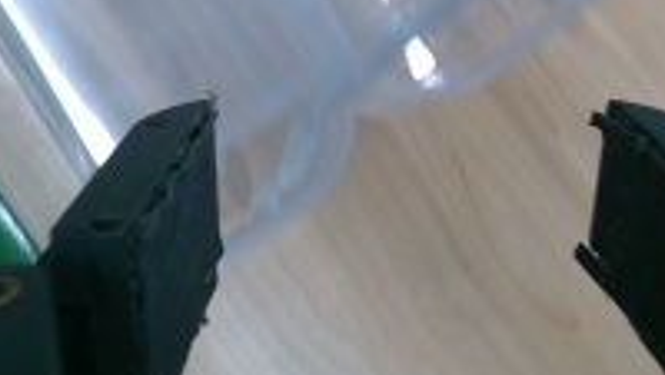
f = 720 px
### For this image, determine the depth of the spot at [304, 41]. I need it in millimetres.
The spot at [304, 41] sits about 328 mm away.

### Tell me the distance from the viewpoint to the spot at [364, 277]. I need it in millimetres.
Approximately 313 mm.

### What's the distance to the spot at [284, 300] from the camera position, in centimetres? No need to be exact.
The camera is 30 cm from the spot at [284, 300].

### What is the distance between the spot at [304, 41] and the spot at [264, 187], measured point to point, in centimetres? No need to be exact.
Somewhere around 7 cm.

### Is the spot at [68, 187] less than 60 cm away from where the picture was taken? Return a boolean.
True

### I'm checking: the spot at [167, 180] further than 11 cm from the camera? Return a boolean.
False

